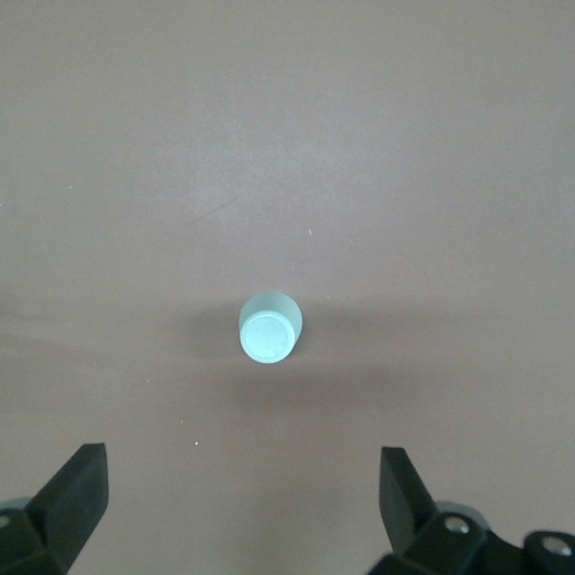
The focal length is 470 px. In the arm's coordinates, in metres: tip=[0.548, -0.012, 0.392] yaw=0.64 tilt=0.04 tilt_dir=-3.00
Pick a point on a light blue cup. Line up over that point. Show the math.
Light blue cup: pixel (270, 316)
Spot straight below the gripper: (276, 318)
Gap right in the picture ≈ -0.005 m
Gap up in the picture ≈ 0.003 m
Picture right, in the arm's axes = (cos(yaw), sin(yaw)) = (cos(0.64), sin(0.64)) = (0.802, 0.597)
Picture up, in the arm's axes = (-sin(yaw), cos(yaw)) = (-0.597, 0.802)
Move = gap right · picture right + gap up · picture up = -0.005 · (0.802, 0.597) + 0.003 · (-0.597, 0.802) = (-0.006, -0.001) m
Goal = tip + move = (0.548, -0.012) + (-0.006, -0.001) = (0.542, -0.013) m
Length of the move = √((-0.006)² + (-0.001)²) = 0.006 m
Lined up already (within 0.02 m)? 0.006 < 0.02, so yes
